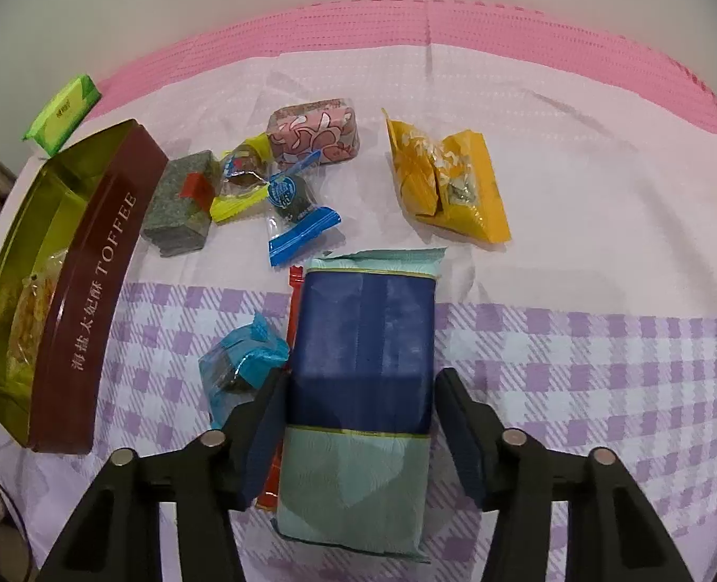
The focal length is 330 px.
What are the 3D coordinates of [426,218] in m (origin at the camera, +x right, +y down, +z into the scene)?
(0.032, -0.035, 0.149)

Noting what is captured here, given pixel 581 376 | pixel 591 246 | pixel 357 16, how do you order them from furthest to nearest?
pixel 357 16
pixel 591 246
pixel 581 376

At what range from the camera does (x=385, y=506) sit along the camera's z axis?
8.9cm

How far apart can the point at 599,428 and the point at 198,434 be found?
190 millimetres

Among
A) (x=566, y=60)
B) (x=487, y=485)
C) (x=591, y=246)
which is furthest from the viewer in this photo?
(x=566, y=60)

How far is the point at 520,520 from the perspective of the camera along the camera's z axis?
0.155 ft

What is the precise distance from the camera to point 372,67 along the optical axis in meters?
0.219

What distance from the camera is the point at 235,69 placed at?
25.1cm

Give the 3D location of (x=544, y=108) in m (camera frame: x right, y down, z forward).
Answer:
(0.137, -0.135, 0.182)

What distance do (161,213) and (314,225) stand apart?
91 mm

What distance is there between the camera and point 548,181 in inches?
6.25

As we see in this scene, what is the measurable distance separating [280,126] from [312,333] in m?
0.118

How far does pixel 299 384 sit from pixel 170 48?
1.762ft

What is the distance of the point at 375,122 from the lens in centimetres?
19.0

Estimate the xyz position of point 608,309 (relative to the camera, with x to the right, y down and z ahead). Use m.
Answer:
(0.127, 0.010, 0.128)

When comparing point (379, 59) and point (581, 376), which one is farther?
point (379, 59)

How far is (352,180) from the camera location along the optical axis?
17.4 cm

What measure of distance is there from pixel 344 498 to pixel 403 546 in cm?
2.8

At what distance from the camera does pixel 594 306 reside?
0.130 m

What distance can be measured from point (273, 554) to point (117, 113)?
1.540ft

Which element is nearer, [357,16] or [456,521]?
[456,521]

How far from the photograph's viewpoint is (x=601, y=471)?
0.054 metres

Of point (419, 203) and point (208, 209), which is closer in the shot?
point (419, 203)
